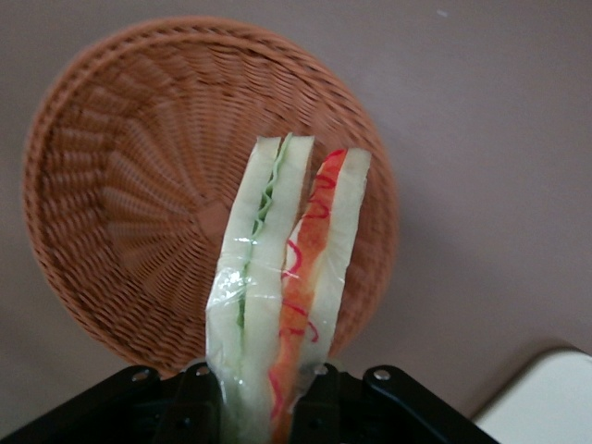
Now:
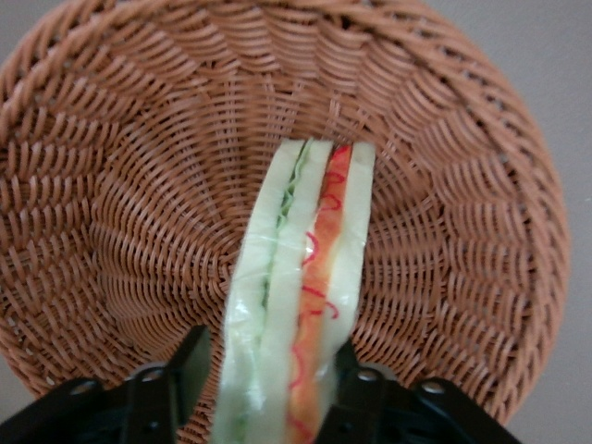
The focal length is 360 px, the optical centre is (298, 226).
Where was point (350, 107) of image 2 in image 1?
[270, 104]
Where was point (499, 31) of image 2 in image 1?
[360, 56]
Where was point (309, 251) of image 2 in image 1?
moved
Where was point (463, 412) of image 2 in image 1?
on the gripper
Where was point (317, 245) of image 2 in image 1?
moved
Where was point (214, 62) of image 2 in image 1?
[183, 78]
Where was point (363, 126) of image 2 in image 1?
[280, 116]
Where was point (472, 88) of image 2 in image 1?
[323, 87]
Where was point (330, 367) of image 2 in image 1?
moved
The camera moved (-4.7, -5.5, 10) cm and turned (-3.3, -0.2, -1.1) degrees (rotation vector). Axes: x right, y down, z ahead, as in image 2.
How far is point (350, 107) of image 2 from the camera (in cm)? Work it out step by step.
In image 1: (270, 104)
Lens distortion: small
Corrected for the turn = (270, 104) rotated by (3.3, 0.2, 1.1) degrees = (273, 80)
Parallax in x = 273 - 350 = -77 px
Pixels from centre = 273 - 298 = -25 px
Depth = (focal length * move right - pixels from centre * move ahead) / parallax = (360 * (-4.7) - (-25) * 10) / (-77) = (-1692 - (-250)) / (-77) = -1442 / (-77) = 18.7 cm
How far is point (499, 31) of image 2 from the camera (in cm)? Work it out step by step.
In image 1: (360, 56)
Lens distortion: small
Corrected for the turn = (360, 56) rotated by (3.3, 0.2, 1.1) degrees = (367, 31)
Parallax in x = 367 - 499 = -132 px
Pixels from centre = 367 - 298 = 69 px
Depth = (focal length * move right - pixels from centre * move ahead) / parallax = (360 * (-4.7) - 69 * 10) / (-132) = (-1692 - 690) / (-132) = -2382 / (-132) = 18.0 cm
